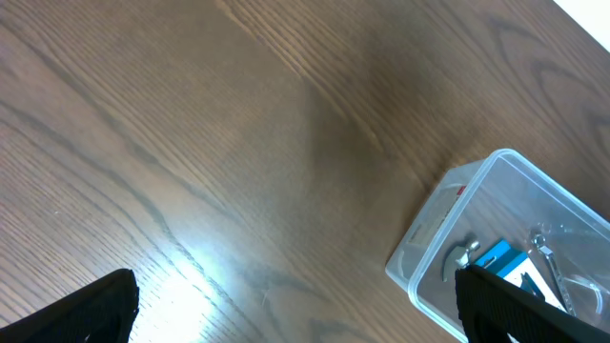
What distance is pixel [436, 210] from the camera at in cm? Digits only.
Answer:
34.6
Compute the depth of pixel [536, 270] in camera coordinates. I need it in cm. Digits only.
Answer:
38.0
Let me know the depth of pixel [530, 95]. I need it in cm. Digits only.
Answer:
43.2
How far away from the viewer does pixel [270, 103] sit in cm? Digits only.
Answer:
38.4
20 centimetres: is pixel [257, 50] farther than that from the camera?
Answer:
Yes.
Is pixel [112, 157] at a shallower depth than pixel [436, 24]?
Answer:
Yes.
